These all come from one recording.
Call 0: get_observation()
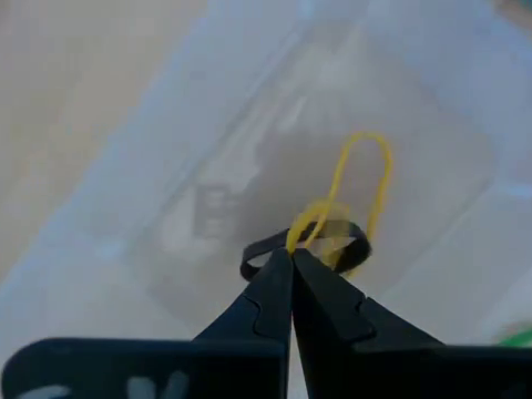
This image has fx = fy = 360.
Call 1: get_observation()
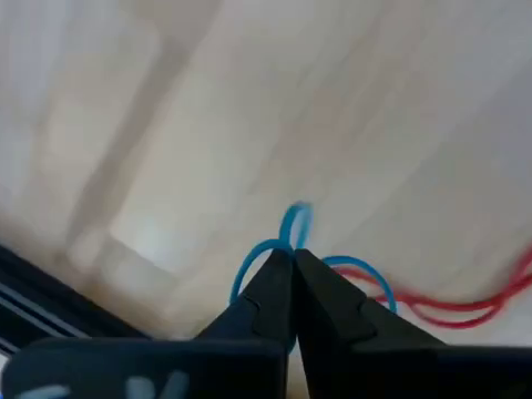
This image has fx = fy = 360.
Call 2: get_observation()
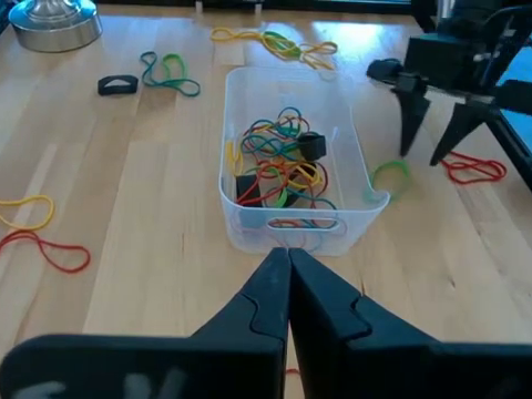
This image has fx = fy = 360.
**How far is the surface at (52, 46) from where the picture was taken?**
approximately 51.9 centimetres

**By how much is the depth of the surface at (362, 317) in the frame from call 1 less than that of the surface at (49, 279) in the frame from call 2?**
23.6 centimetres

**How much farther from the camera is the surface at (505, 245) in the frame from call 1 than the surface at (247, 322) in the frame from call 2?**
8.7 centimetres

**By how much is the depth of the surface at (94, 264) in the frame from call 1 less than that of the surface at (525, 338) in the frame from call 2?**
11.4 centimetres

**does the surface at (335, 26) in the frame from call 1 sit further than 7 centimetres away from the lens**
yes

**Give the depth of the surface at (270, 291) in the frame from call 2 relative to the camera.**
approximately 7.6 centimetres

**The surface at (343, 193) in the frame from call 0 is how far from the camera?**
approximately 17.6 centimetres

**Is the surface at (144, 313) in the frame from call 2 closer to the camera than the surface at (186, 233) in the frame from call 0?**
no

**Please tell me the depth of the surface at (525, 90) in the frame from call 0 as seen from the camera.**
approximately 17.1 centimetres

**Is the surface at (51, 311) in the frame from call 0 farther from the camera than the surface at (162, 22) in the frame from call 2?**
no

